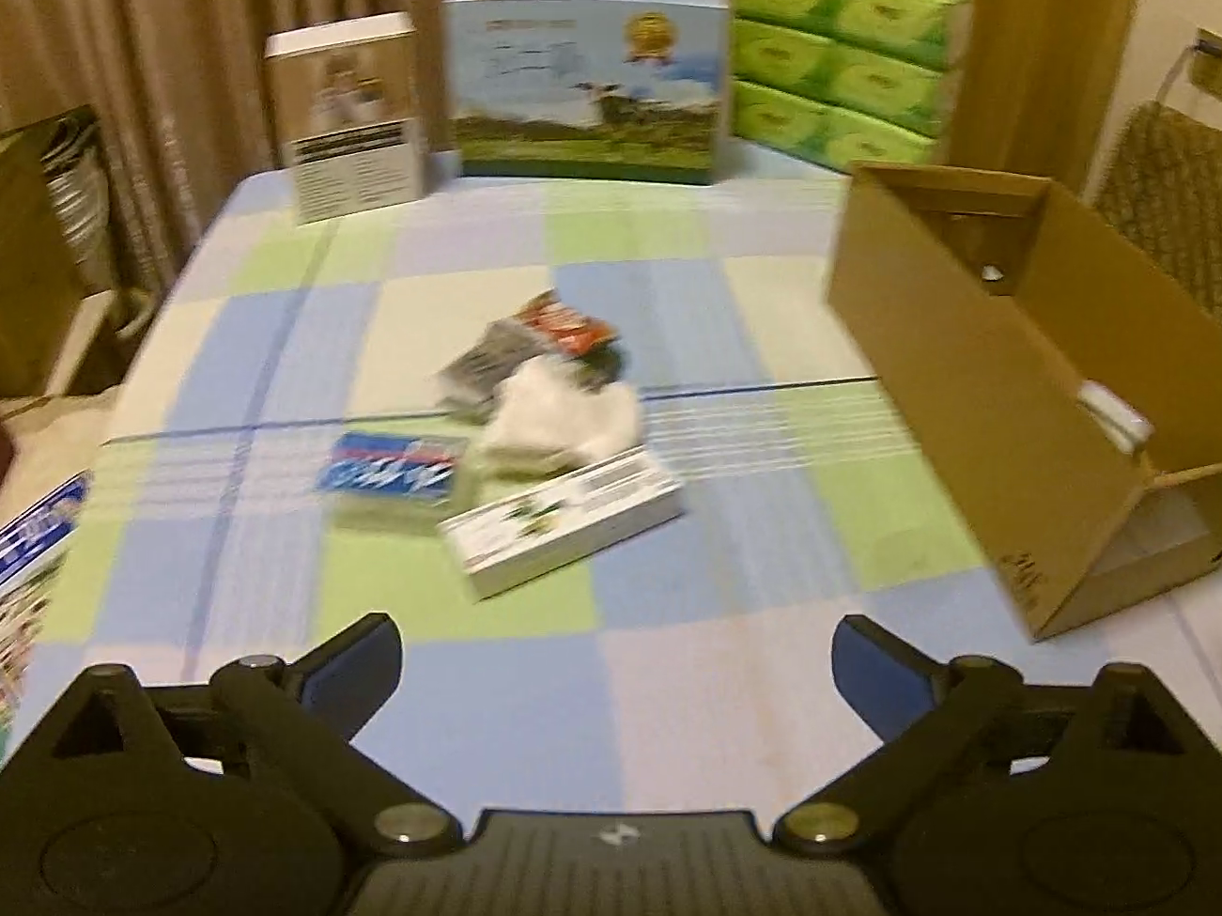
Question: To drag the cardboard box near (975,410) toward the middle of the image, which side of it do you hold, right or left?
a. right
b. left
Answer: b. left

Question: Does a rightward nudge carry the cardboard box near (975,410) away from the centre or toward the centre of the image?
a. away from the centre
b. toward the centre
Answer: a. away from the centre

